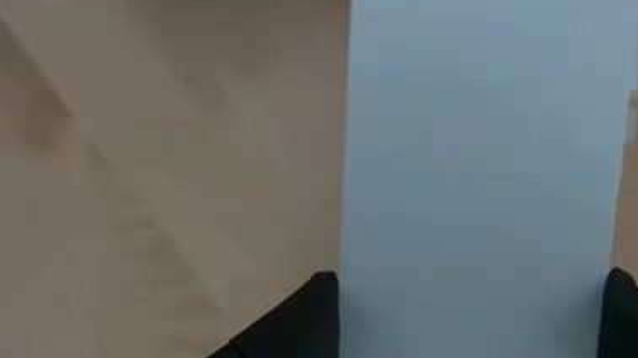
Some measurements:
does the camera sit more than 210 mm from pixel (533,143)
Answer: no
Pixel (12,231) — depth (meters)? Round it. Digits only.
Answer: 0.20
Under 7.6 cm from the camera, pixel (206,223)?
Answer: no
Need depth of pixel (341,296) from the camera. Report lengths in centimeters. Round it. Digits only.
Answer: 11
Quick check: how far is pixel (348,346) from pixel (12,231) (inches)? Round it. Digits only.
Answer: 5
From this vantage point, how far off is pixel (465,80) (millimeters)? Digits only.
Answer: 104
